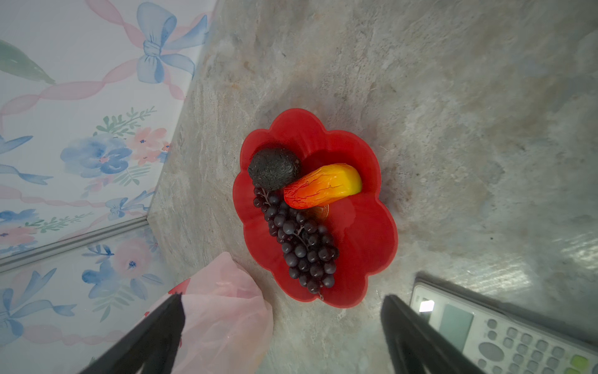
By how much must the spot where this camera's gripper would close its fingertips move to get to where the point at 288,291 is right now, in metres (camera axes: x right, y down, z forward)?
(0.009, 0.103, 0.234)

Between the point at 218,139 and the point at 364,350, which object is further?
the point at 218,139

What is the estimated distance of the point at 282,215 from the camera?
315 mm

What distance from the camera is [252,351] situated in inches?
13.15

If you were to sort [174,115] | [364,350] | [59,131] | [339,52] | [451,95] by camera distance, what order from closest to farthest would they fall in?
[451,95] < [339,52] < [364,350] < [59,131] < [174,115]

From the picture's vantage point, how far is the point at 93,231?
29.89 inches

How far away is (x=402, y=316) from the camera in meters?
0.077

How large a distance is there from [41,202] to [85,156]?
0.591 ft

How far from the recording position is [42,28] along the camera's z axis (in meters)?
0.297

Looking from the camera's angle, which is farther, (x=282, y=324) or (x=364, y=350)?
(x=282, y=324)

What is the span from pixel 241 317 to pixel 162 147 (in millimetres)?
499

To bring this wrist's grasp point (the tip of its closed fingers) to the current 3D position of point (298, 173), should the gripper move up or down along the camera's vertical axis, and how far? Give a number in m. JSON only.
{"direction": "up", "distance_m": 0.068}

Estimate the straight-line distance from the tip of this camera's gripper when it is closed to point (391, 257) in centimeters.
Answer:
16.8

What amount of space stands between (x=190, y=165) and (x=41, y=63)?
284 mm

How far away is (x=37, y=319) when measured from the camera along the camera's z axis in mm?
597

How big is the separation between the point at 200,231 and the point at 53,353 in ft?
1.713

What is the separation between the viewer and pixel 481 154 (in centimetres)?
19.7

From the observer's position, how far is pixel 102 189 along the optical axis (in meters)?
0.613

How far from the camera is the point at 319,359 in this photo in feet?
1.268

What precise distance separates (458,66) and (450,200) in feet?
0.399

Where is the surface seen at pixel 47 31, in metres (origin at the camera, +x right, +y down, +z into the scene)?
(-0.339, -0.213, 0.302)

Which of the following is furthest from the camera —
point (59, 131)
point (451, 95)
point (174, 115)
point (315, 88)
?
point (174, 115)

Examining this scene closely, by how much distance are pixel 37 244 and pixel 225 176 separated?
692mm

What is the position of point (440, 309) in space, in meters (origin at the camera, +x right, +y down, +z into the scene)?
(0.175, 0.127, 0.232)

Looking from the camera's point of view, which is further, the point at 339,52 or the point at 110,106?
the point at 110,106

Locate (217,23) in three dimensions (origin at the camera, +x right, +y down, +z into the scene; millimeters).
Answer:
(-118, -278, 379)

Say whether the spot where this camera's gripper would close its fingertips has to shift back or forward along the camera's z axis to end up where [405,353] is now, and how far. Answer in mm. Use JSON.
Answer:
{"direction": "back", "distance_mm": 20}
